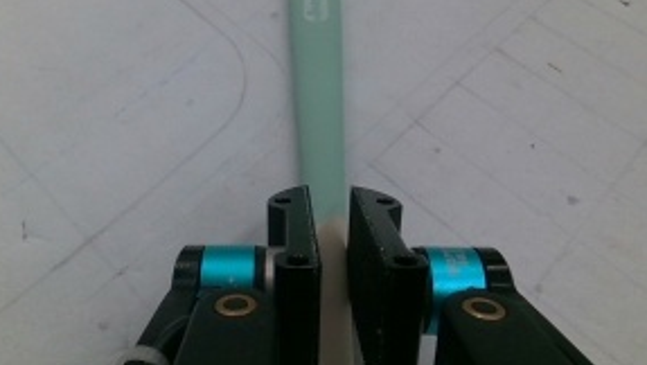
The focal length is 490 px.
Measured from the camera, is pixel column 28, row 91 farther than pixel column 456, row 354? yep
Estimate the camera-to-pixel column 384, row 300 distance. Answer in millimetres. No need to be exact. 74
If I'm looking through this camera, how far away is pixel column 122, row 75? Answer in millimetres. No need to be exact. 135
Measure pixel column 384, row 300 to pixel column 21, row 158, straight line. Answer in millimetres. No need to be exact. 100
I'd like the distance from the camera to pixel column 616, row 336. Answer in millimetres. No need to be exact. 110
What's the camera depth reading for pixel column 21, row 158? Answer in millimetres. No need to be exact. 118
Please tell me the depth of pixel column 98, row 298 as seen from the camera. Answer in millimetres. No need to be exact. 102
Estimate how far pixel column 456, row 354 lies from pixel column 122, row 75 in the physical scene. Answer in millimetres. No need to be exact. 115
